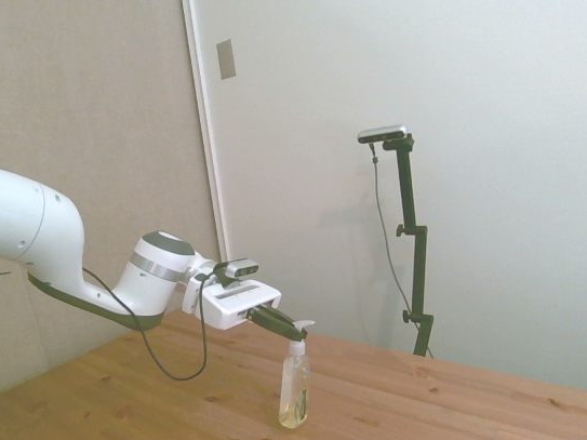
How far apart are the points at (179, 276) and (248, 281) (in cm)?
14.8
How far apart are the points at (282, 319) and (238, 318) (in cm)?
7.7
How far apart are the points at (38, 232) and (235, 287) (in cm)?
36.6
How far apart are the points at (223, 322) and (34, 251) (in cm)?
29.8
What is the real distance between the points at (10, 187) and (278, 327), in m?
0.451
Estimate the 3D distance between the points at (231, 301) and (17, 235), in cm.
34.6
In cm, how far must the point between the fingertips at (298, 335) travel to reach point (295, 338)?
0.9
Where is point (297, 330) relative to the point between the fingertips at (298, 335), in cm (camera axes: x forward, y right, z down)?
-0.7, -0.3, -1.0
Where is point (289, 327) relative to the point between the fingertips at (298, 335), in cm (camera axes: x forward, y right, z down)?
-0.4, -1.7, -1.5
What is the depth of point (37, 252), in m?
0.556
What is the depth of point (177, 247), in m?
0.747
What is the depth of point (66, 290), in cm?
62.5
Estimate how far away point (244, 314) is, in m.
0.758
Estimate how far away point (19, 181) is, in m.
0.539
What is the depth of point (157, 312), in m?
0.754
